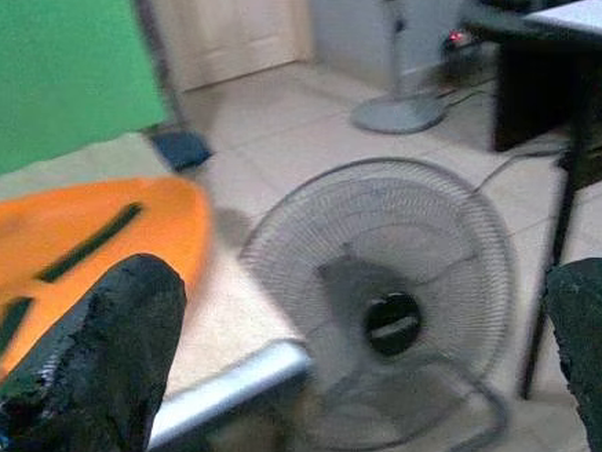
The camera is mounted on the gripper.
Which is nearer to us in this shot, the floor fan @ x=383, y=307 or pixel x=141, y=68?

pixel x=141, y=68

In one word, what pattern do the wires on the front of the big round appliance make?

Mesh

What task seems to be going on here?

It isn't clear, but the open gripper seems to be moving through a room without holding anything.

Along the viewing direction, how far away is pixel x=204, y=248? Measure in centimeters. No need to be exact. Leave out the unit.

31

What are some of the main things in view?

A fan, an orange object, a door, a green surface

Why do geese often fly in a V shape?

Flying in a V helps each goose save energy by using the lift from the bird ahead.

